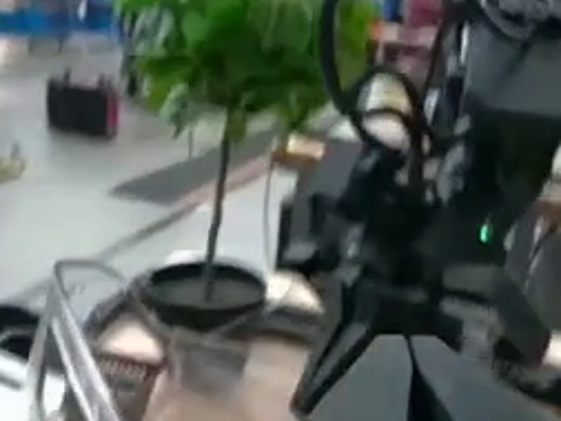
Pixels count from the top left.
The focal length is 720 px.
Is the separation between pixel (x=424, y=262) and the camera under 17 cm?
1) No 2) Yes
1
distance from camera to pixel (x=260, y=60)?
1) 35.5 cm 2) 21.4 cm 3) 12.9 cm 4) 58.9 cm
4
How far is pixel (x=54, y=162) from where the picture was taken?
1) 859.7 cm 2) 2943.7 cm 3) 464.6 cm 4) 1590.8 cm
3
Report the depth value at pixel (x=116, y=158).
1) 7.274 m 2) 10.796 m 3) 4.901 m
3
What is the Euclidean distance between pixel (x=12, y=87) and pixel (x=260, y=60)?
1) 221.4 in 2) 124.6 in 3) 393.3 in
1
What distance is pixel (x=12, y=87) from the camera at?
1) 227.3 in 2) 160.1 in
1
